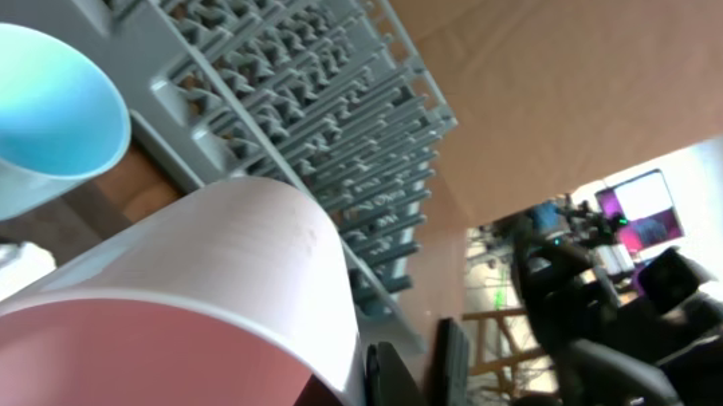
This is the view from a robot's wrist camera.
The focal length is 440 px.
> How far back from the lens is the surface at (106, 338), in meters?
Somewhere near 0.104 meters.
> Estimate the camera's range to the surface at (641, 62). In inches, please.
The depth is 28.3 inches.
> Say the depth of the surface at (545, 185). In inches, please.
34.6 inches from the camera.
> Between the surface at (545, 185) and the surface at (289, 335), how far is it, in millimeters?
It's about 899 millimeters.
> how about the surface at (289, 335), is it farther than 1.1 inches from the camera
yes
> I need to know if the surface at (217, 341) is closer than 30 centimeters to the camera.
yes
